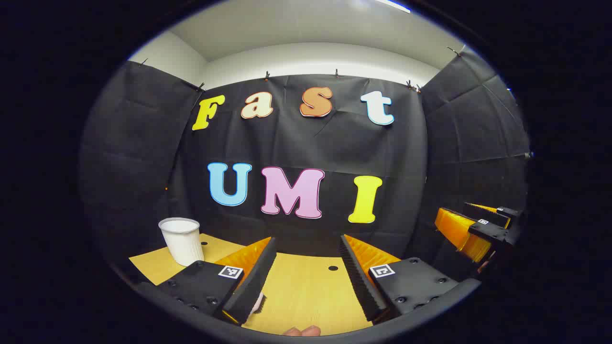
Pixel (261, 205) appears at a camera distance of 872 mm.
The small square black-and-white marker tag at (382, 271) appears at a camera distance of 64 mm.
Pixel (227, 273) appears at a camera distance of 64 mm.
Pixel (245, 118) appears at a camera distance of 900 mm.
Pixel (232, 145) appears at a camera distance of 904 mm.
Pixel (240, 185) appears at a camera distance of 888 mm.
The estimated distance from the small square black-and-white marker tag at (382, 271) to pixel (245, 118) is 1066 mm.
